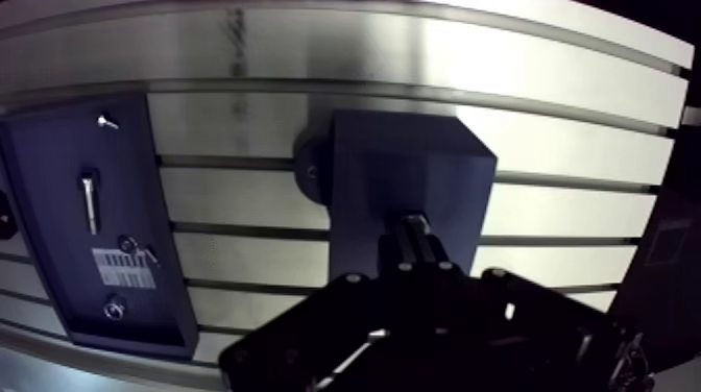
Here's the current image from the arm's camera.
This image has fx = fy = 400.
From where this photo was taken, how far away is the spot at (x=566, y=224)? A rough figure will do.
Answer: Maybe 10 inches.
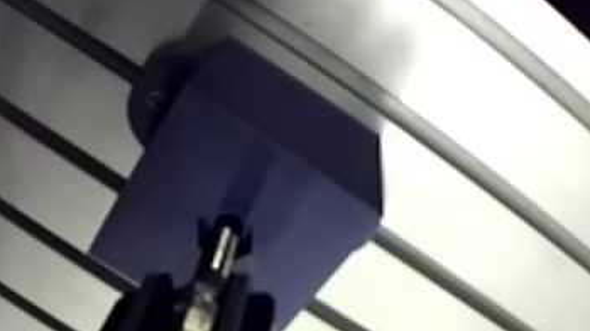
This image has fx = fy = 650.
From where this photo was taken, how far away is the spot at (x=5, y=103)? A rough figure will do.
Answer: Maybe 11 inches.
